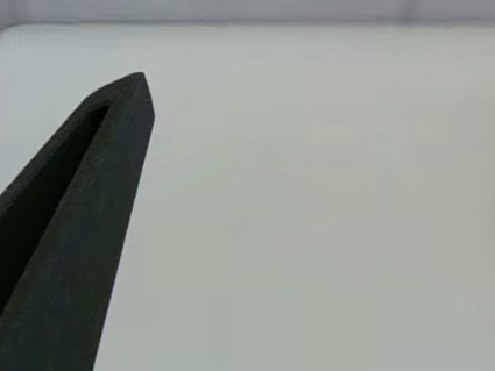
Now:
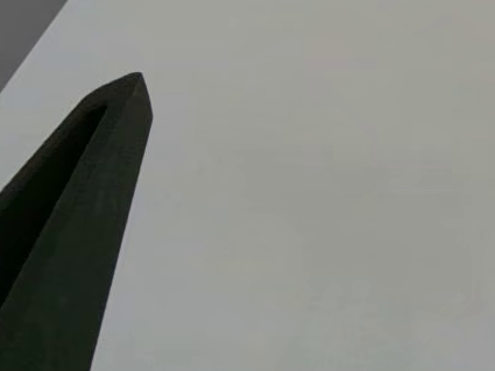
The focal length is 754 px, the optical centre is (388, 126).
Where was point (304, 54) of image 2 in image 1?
[162, 200]
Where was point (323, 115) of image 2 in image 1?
[184, 262]
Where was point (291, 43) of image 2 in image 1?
[149, 191]
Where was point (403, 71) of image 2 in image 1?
[255, 206]
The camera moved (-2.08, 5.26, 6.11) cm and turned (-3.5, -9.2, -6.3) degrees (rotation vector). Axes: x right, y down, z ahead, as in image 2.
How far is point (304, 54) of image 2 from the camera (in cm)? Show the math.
Match in image 1: (162, 200)
Lens distortion: small
Without the rotation = (162, 200) rotated by (3.5, 9.2, 6.3) degrees = (285, 134)
Shift in y = 134 − 54 = 80 px
Pixels from centre = 134 − 126 = 8 px
Depth = (focal length × move down − pixels from centre × move ahead) ÷ shift = (754 × 5.26 − 8 × 6.11) ÷ 80 = (3966.04 − 48.88) ÷ 80 = 3917.16 ÷ 80 = 49.0 cm
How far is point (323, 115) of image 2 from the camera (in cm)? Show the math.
Match in image 1: (184, 262)
Lens distortion: small
Without the rotation = (184, 262) rotated by (3.5, 9.2, 6.3) degrees = (300, 196)
Shift in y = 196 − 115 = 81 px
Pixels from centre = 196 − 126 = 70 px
Depth = (focal length × move down − pixels from centre × move ahead) ÷ shift = (754 × 5.26 − 70 × 6.11) ÷ 81 = (3966.04 − 427.7) ÷ 81 = 3538.34 ÷ 81 = 43.7 cm
